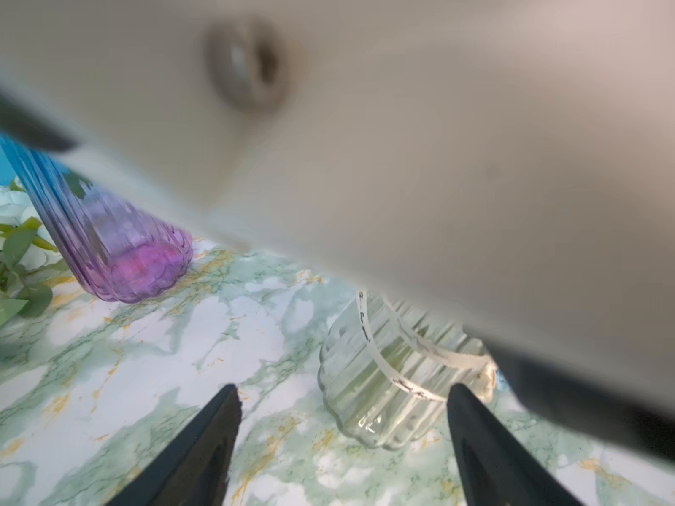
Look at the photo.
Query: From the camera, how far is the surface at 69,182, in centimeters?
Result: Maybe 21.5 cm.
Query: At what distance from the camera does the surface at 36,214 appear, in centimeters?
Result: I'd estimate 29.0 cm.
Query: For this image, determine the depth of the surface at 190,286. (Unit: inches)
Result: The depth is 12.6 in.
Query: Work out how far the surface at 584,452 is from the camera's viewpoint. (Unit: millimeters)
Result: That's 257 mm.
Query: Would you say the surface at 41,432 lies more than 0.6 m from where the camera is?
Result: no
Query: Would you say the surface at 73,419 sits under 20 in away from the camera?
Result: yes
